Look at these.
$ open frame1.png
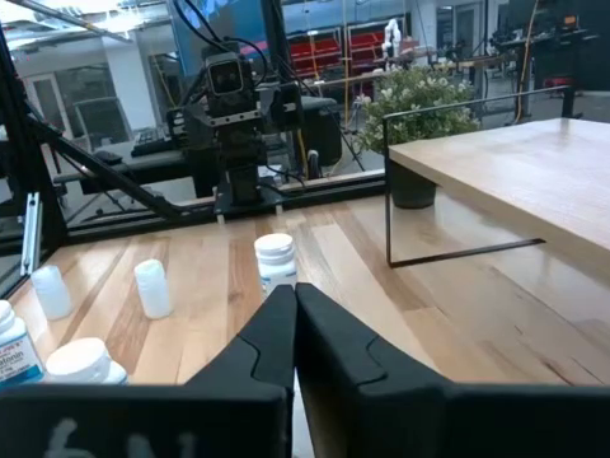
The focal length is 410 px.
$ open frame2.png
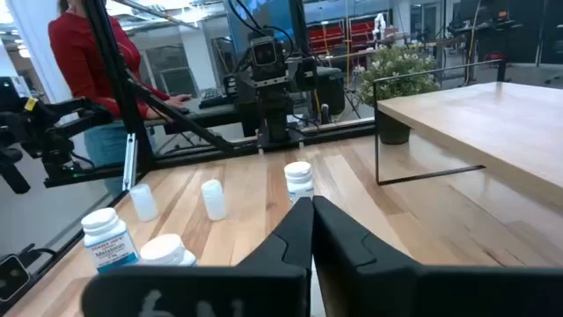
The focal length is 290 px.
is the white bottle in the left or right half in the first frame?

Left

